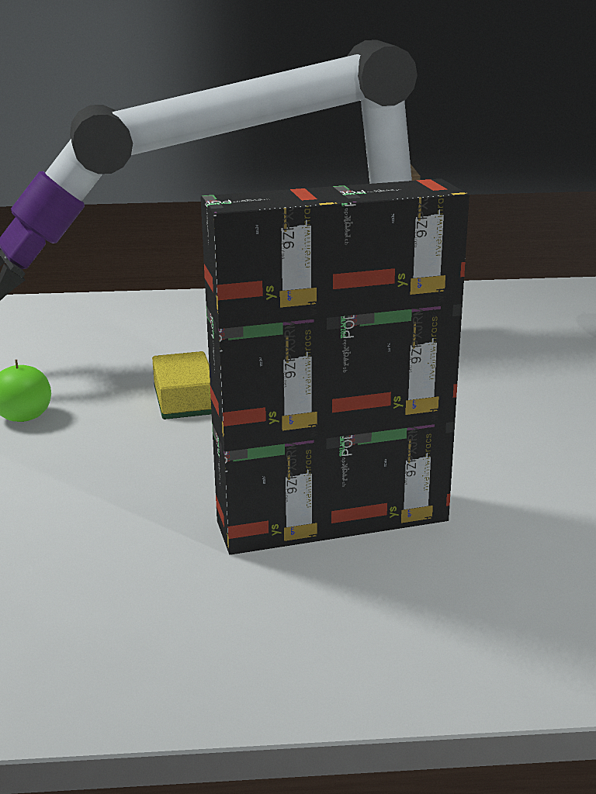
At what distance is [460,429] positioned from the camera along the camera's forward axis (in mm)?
1098

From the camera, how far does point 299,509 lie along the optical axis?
2.888 ft

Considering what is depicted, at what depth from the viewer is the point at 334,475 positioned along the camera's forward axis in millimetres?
875

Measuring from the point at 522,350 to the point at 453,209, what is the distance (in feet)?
1.747

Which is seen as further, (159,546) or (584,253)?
(584,253)

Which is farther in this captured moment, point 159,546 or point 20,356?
point 20,356

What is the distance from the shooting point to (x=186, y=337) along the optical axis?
4.428ft

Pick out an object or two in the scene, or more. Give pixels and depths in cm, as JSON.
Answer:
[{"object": "sponge", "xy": [182, 384], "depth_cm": 111.5}]

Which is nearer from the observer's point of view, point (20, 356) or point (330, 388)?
point (330, 388)

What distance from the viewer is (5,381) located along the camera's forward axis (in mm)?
1092

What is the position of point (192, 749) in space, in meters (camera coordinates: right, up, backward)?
(-0.071, -0.236, -0.674)

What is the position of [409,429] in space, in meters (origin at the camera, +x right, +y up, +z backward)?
(0.097, -0.028, -0.876)

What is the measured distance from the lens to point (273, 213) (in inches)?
30.09

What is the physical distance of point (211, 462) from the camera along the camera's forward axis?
3.394ft

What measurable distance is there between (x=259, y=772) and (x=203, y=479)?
369 mm

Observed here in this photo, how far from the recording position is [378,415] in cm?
86.2

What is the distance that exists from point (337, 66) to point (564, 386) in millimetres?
457

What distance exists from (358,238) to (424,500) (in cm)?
25.8
